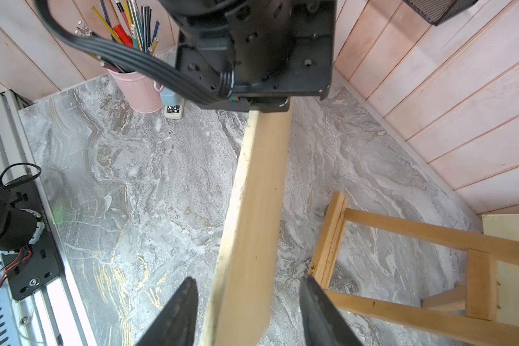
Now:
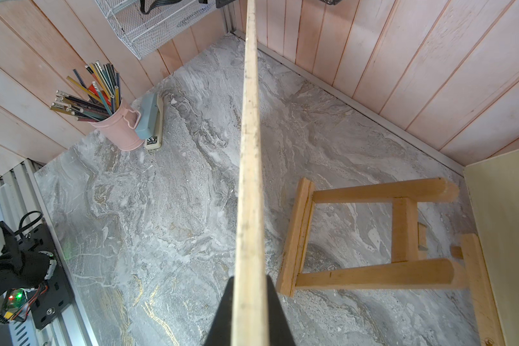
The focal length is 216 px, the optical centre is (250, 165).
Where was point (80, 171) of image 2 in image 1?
[80, 122]
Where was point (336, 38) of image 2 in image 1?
[390, 54]
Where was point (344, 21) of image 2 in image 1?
[406, 40]
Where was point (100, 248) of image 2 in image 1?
[100, 219]
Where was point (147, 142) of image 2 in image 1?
[167, 110]
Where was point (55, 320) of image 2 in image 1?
[38, 293]
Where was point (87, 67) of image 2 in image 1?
[118, 3]
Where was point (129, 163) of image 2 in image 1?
[142, 127]
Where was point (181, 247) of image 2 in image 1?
[197, 235]
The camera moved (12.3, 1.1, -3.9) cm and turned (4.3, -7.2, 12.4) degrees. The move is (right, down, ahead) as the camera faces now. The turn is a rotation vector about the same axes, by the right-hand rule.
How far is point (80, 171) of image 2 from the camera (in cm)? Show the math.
Same point in image 1: (80, 122)
Lens distortion: small
With the camera's turn undone = (80, 122) rotated by (-4.3, 7.2, -12.4) degrees = (118, 173)
Parallax in x = 118 - 80 = 38 px
Pixels from centre = 118 - 250 = -132 px
Depth = (focal length * move right - pixels from centre * move ahead) / parallax = (216 * 12.3 - (-132) * (-3.9)) / 38 = (2656.8 - 514.8) / 38 = 2142 / 38 = 56.4 cm
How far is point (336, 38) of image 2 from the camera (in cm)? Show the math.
Same point in image 1: (390, 54)
Lens distortion: small, but non-square pixels can throw off triangulation
Depth: about 51.9 cm
